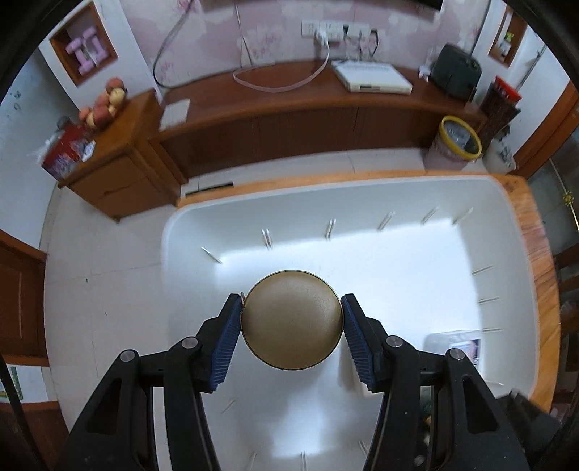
The round olive-gold tin at pixel (291, 320) to the white tray at pixel (188, 232), how far? No need to be exact.
10 centimeters
camera to the round olive-gold tin at pixel (291, 320) distance pls
No need to be exact.
10 centimeters
please estimate depth for the white tray at pixel (188, 232)
No need to be exact.
15 centimeters
How much further from the camera does the spot at (147, 195) appear to be than the spot at (368, 405)? No need to be exact.
69 centimeters
